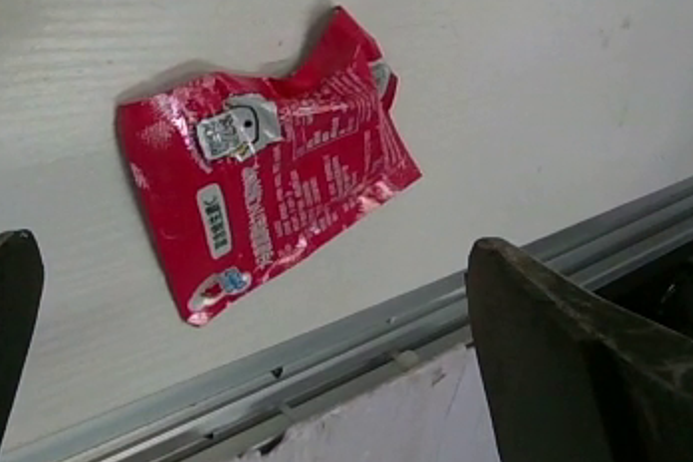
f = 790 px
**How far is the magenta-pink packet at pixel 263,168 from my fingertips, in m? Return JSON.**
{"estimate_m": 0.101}

